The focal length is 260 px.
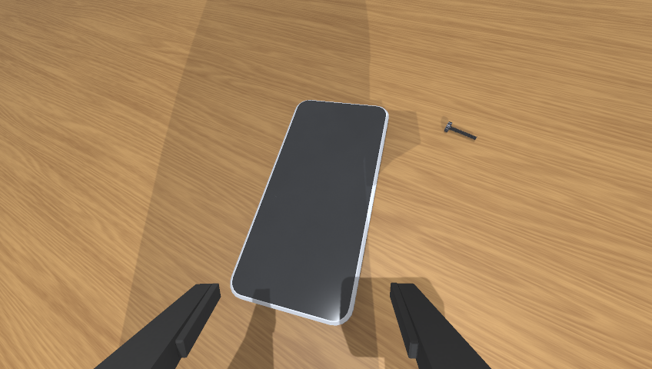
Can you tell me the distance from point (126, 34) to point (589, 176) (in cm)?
44.1

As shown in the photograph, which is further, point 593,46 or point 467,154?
point 593,46

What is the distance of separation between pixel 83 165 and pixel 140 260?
11.1cm

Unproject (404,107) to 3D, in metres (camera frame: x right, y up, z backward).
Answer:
(0.059, 0.058, -0.197)

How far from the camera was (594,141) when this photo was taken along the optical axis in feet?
0.54

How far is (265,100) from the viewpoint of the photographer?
0.721 ft

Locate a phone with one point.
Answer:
[315,214]

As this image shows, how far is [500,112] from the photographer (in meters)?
0.18

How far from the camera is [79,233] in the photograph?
185 millimetres

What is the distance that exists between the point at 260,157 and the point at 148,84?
0.15m

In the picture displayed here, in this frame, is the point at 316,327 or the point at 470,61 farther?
the point at 470,61

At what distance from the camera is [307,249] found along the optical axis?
0.489 feet

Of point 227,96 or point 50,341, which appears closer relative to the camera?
point 50,341

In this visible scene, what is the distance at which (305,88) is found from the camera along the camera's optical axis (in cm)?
22.0

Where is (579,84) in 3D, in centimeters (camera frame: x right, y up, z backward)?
(17.9, 7.0, -18.5)

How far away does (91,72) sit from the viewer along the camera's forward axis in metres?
0.27

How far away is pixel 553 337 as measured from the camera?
0.403 feet

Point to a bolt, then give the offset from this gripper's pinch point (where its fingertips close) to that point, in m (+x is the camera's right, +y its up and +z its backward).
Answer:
(458, 131), offset (0.097, 0.074, -0.082)

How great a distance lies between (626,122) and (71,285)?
0.37 m
